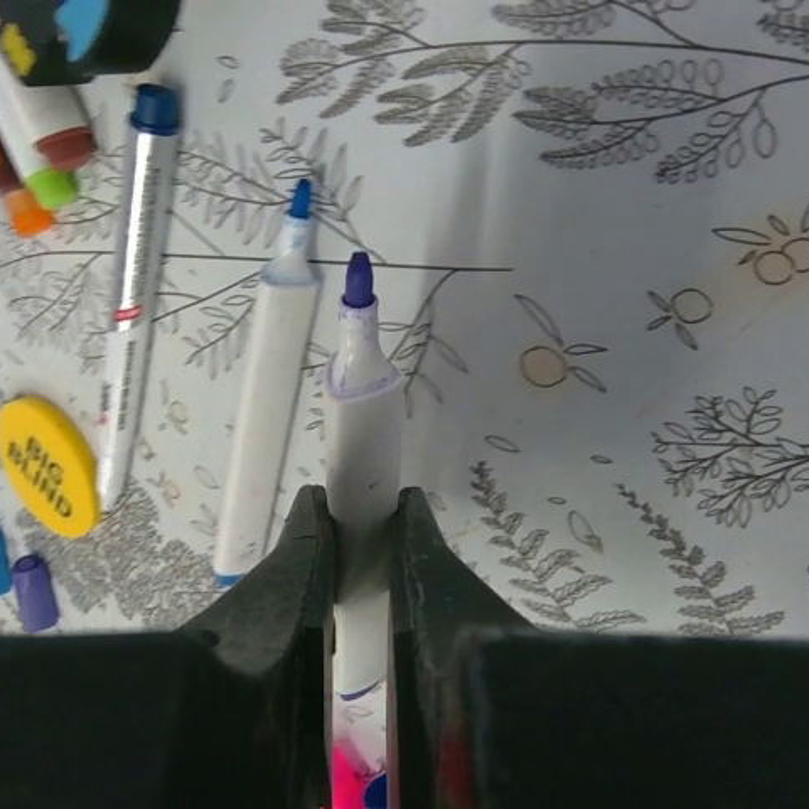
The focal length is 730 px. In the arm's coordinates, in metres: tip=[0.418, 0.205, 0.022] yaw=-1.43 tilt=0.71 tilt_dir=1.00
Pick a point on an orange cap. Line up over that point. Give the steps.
Orange cap: at (31, 218)
Going straight down, the gripper lands at: (402, 471)
Offset right in the image ≈ -0.110 m
Offset up in the image ≈ 0.047 m
Image right, in the arm's axes = (cos(yaw), sin(yaw)) = (cos(-1.43), sin(-1.43)) = (0.140, -0.990)
Image up, in the arm's axes = (-sin(yaw), cos(yaw)) = (0.990, 0.140)
Move = offset right × image right + offset up × image up = -0.110 × (0.140, -0.990) + 0.047 × (0.990, 0.140) = (0.031, 0.115) m
Goal = tip + move = (0.418, 0.205) + (0.031, 0.115) = (0.449, 0.320) m
Length of the move = √(0.031² + 0.115²) = 0.119 m
Already lined up (within 0.02 m)? 0.119 ≥ 0.02, so no
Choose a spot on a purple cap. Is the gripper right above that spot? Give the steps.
Purple cap: at (31, 568)
Going straight down, the gripper lands at: (402, 471)
Offset right in the image ≈ -0.160 m
Offset up in the image ≈ -0.088 m
Image right, in the arm's axes = (cos(yaw), sin(yaw)) = (cos(-1.43), sin(-1.43)) = (0.140, -0.990)
Image up, in the arm's axes = (-sin(yaw), cos(yaw)) = (0.990, 0.140)
Move = offset right × image right + offset up × image up = -0.160 × (0.140, -0.990) + (-0.088) × (0.990, 0.140) = (-0.110, 0.146) m
Goal = tip + move = (0.418, 0.205) + (-0.110, 0.146) = (0.308, 0.351) m
Length of the move = √((-0.110)² + 0.146²) = 0.183 m
Lined up (within 0.02 m)? 0.183 ≥ 0.02, so no
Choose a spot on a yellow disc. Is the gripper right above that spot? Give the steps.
Yellow disc: at (46, 454)
Going straight down, the gripper lands at: (402, 471)
Offset right in the image ≈ -0.129 m
Offset up in the image ≈ -0.029 m (measured in the arm's xy plane; from this camera angle, the point appears above the landing spot)
Image right, in the arm's axes = (cos(yaw), sin(yaw)) = (cos(-1.43), sin(-1.43)) = (0.140, -0.990)
Image up, in the arm's axes = (-sin(yaw), cos(yaw)) = (0.990, 0.140)
Move = offset right × image right + offset up × image up = -0.129 × (0.140, -0.990) + (-0.029) × (0.990, 0.140) = (-0.047, 0.124) m
Goal = tip + move = (0.418, 0.205) + (-0.047, 0.124) = (0.371, 0.329) m
Length of the move = √((-0.047)² + 0.124²) = 0.133 m
Lined up (within 0.02 m)? 0.133 ≥ 0.02, so no
